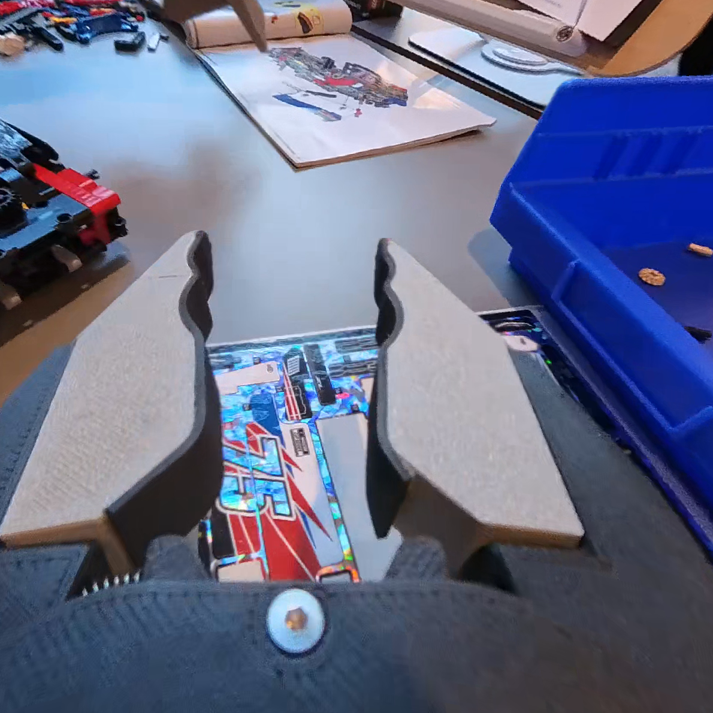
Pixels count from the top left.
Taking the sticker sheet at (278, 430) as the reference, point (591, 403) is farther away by 3.8 centimetres.
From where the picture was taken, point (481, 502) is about 7.2 centimetres away.
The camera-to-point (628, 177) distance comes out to 28.0 centimetres.
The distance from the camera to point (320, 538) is 18.0 centimetres.
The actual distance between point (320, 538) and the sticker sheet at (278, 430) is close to 4.4 centimetres.
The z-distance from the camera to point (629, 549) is 7.0 centimetres.
